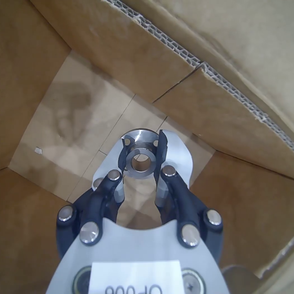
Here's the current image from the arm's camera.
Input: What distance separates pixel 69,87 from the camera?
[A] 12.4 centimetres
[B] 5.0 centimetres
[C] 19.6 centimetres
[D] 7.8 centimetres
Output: C
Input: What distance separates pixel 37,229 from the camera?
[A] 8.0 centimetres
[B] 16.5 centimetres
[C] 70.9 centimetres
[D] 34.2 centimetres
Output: B
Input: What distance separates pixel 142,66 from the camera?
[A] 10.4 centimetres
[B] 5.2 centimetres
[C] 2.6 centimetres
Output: A
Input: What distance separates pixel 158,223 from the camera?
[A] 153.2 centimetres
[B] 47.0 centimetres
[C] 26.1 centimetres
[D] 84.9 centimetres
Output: C
